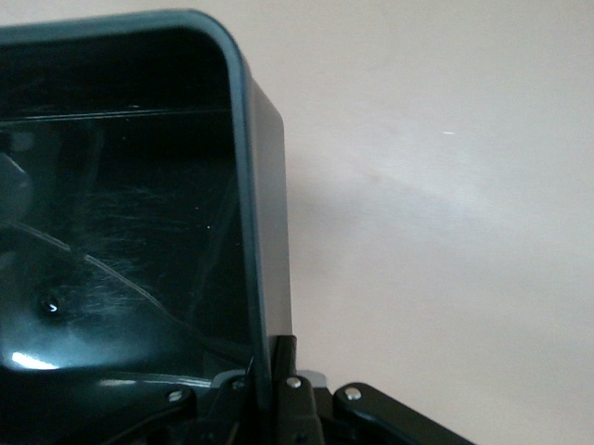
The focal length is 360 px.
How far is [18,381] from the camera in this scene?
249mm

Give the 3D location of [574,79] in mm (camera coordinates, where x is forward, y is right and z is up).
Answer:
(316, 244, 129)

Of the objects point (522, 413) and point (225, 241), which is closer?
point (225, 241)

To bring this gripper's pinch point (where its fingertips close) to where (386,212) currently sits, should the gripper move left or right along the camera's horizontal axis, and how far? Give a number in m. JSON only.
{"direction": "right", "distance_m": 0.094}

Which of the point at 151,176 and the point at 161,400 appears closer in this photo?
the point at 161,400

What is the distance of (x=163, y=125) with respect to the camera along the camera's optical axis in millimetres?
220

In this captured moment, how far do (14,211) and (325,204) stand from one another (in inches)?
9.49

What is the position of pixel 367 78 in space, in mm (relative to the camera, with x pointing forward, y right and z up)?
(321, 61, 131)

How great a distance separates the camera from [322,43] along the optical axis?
318 mm

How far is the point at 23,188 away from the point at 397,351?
1.145 feet

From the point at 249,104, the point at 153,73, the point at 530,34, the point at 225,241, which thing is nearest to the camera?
the point at 249,104

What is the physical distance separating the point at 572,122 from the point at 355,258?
23.2cm

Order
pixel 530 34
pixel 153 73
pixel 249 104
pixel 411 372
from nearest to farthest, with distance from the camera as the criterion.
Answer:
pixel 249 104, pixel 153 73, pixel 530 34, pixel 411 372

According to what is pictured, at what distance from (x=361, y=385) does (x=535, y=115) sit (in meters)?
0.32

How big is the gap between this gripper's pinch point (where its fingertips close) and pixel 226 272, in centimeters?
8.5

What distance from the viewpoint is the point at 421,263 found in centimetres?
34.9

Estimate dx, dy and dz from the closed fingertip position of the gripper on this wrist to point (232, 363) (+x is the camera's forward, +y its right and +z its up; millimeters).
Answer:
(76, -34, -34)

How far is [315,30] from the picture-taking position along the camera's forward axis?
12.44 inches

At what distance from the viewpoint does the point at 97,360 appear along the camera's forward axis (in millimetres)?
253

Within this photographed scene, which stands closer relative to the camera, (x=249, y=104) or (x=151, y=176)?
(x=249, y=104)

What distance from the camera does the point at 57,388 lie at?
0.25 metres

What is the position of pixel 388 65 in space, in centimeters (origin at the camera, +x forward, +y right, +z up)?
(31.9, 7.9, 14.2)

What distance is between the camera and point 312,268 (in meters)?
0.35

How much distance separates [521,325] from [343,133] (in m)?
0.26

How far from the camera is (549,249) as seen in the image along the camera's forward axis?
0.34 meters

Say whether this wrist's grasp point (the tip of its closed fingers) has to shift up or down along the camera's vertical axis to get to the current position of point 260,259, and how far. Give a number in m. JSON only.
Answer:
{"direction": "up", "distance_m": 0.049}

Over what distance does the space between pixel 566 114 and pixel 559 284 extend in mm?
161
